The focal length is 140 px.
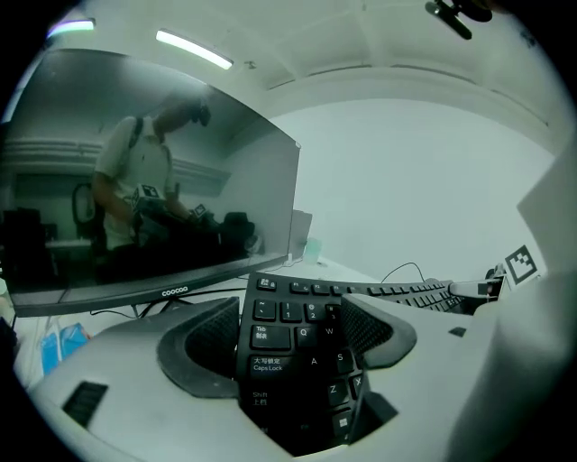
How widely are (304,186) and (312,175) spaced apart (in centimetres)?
16.4

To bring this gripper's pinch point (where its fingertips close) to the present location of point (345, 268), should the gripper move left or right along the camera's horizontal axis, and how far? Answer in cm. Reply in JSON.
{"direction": "right", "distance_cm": 30.1}

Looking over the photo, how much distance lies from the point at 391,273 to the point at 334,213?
82.8cm

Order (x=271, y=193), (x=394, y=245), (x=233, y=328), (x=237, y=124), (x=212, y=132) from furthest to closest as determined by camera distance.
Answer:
(x=394, y=245), (x=271, y=193), (x=237, y=124), (x=212, y=132), (x=233, y=328)

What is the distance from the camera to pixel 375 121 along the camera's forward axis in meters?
1.080

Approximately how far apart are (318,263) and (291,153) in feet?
1.828

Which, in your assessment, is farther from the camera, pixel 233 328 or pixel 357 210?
pixel 357 210

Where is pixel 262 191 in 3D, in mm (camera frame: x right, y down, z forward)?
(-64, -86, 296)

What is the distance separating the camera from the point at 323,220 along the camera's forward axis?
1.477 m

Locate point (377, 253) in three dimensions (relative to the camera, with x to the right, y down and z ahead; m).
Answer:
(0.807, 0.218, 1.146)

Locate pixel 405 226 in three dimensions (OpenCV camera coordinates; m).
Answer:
(1.009, -0.027, 0.999)

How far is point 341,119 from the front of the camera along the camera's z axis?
4.273ft

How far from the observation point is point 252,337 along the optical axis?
85 millimetres

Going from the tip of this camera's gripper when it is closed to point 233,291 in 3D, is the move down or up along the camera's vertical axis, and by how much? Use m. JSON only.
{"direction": "down", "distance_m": 0.127}

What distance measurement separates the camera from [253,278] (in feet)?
0.405

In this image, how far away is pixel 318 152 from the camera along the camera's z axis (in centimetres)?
149.9

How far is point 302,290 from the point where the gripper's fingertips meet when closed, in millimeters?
12

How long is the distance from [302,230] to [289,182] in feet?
1.001

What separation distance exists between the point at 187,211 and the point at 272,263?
246 millimetres

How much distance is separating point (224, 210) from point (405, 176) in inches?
57.18

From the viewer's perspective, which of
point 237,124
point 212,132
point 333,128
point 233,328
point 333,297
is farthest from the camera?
point 333,128

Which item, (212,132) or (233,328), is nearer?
(233,328)

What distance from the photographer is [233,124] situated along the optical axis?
203 millimetres

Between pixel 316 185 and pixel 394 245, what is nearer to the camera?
pixel 394 245

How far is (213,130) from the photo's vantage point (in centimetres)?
17.8

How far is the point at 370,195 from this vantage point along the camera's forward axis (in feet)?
3.881

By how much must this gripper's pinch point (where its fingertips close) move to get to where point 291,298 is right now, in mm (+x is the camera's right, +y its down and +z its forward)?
(-8, 9, 7)
